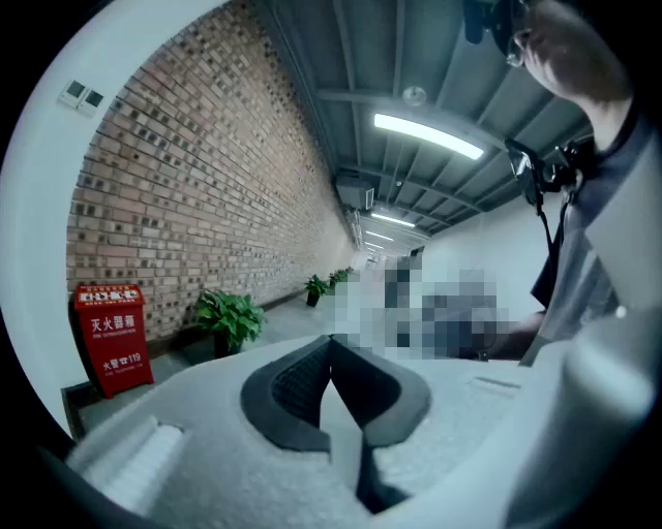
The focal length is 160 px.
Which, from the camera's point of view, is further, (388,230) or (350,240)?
(350,240)

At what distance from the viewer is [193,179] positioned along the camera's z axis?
74.8 cm

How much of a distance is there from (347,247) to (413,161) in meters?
3.61

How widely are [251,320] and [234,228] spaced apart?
807 millimetres

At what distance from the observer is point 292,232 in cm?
228.0

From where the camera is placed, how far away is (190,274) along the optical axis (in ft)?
3.09

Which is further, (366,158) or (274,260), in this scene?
(366,158)

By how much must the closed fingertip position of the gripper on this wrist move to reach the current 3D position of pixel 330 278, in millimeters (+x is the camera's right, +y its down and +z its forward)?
(-11, 470, 5117)

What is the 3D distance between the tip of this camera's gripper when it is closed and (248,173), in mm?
1536

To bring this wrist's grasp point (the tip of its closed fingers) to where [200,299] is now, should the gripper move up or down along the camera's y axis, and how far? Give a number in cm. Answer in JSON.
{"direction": "down", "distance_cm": 24.9}

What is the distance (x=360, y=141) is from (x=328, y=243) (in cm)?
272.3

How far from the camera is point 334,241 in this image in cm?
500.5

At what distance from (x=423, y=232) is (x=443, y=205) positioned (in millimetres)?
1521

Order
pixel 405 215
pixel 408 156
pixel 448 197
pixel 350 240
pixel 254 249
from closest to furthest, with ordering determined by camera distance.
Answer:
pixel 254 249 < pixel 408 156 < pixel 448 197 < pixel 405 215 < pixel 350 240

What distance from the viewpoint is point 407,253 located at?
193.28 inches

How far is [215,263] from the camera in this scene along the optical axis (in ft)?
3.78

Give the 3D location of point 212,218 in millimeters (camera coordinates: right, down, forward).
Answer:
(-894, -338, 999)

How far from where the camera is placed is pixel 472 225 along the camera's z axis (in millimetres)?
2811

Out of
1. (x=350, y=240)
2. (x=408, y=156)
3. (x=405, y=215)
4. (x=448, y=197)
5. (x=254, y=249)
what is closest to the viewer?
(x=254, y=249)

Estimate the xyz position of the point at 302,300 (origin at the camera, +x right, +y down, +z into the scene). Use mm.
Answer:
(-590, 787, 3217)

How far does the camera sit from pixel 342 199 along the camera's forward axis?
370.4 centimetres

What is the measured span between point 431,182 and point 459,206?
1.06m

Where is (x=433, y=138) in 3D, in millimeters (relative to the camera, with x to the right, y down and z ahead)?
(1106, -1332, 1230)

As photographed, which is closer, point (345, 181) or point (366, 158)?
point (366, 158)

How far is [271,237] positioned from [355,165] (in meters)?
2.10

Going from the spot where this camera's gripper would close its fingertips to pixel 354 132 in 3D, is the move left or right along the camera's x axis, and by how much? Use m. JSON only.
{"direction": "right", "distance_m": 0.349}

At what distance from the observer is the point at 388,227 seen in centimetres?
463.8
